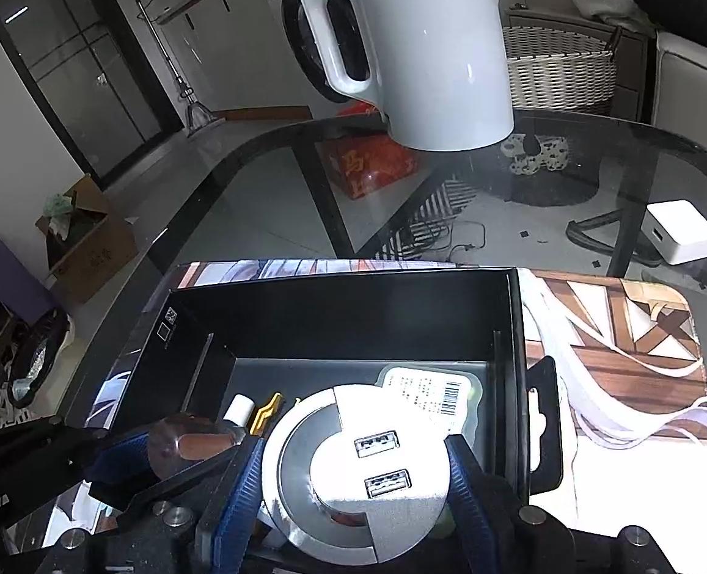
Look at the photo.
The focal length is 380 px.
Input: Tell me if the point at [429, 473] is farther away than the point at [217, 339]. Write 1 for yes and 0 for no.
Output: 0
Input: Tell me if the point at [430, 175] is farther away than the point at [76, 298]. Write 1 for yes and 0 for no.
Output: 0
Input: Tell me if the point at [88, 327] is farther away than the point at [131, 140]. Write 1 for yes and 0 for no.
Output: 0
Input: Estimate the distance from the camera to the point at [314, 397]. Tell me briefly.
Output: Close to 0.117 metres.
